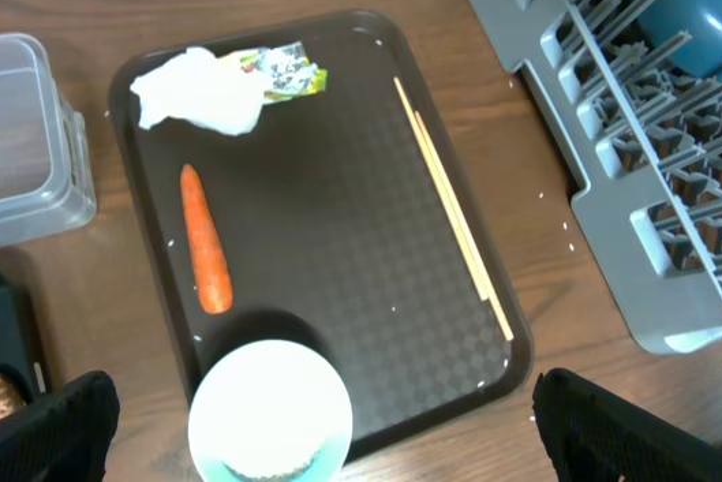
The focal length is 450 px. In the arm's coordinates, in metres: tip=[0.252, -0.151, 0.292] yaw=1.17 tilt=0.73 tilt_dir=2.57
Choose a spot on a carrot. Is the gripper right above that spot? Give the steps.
Carrot: pixel (205, 245)
Spot straight below the gripper: (276, 365)
Error right in the picture ≈ -0.063 m
Error up in the picture ≈ 0.098 m
Picture right, in the arm's axes = (cos(yaw), sin(yaw)) = (cos(1.17), sin(1.17)) = (0.390, 0.921)
Picture up, in the arm's axes = (-sin(yaw), cos(yaw)) = (-0.921, 0.390)
Move = error right × picture right + error up × picture up = -0.063 × (0.390, 0.921) + 0.098 × (-0.921, 0.390) = (-0.115, -0.020) m
Goal = tip + move = (0.252, -0.151) + (-0.115, -0.020) = (0.137, -0.171) m
Distance to move = √((-0.115)² + (-0.020)²) = 0.117 m
Lined up (within 0.02 m)? 0.117 ≥ 0.02, so no
